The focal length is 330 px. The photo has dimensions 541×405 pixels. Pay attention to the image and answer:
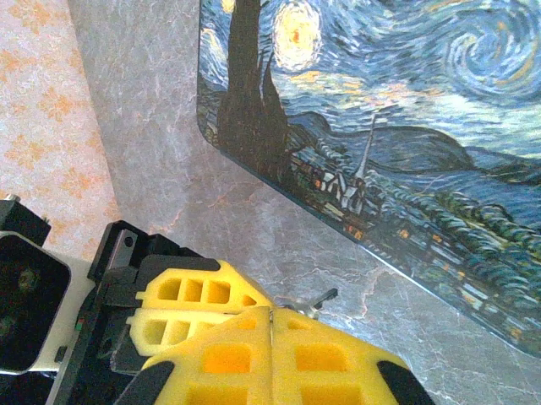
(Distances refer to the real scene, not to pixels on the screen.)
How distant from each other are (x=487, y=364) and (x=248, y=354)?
16.5cm

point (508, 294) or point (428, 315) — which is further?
point (428, 315)

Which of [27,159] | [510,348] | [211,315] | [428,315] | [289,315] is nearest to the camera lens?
[289,315]

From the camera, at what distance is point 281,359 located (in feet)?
0.211

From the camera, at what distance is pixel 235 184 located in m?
0.295

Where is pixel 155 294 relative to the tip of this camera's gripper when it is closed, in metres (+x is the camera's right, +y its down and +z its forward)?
(-0.054, 0.008, 0.055)

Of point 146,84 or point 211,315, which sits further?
point 146,84

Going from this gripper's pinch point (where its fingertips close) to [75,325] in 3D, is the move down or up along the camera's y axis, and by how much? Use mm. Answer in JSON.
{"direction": "down", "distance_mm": 26}

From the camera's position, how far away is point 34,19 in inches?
21.01

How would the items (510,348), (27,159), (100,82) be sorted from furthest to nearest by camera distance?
(27,159), (100,82), (510,348)

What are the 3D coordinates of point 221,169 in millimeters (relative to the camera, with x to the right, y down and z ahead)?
(-49, -28, 305)

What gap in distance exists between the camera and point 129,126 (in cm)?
43.5

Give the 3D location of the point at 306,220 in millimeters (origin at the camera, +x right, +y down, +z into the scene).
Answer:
(24, 15, 242)

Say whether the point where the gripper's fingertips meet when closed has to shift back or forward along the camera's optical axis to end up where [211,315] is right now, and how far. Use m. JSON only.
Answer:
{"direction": "forward", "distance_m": 0.046}

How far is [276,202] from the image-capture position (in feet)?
0.857

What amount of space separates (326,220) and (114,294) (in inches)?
5.37

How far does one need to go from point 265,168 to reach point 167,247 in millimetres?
98

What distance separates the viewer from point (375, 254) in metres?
0.205

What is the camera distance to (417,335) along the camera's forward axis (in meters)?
0.199

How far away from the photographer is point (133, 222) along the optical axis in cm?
53.6

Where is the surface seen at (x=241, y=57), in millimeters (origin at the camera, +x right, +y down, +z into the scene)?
(-24, -106, 244)

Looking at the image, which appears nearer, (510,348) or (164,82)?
(510,348)

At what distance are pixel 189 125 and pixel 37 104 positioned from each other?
1.319ft

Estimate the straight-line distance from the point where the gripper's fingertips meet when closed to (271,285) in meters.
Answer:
0.208

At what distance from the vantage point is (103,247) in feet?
0.575

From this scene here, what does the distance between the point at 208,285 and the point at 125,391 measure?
9.4 cm

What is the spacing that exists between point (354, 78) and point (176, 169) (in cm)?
24.6
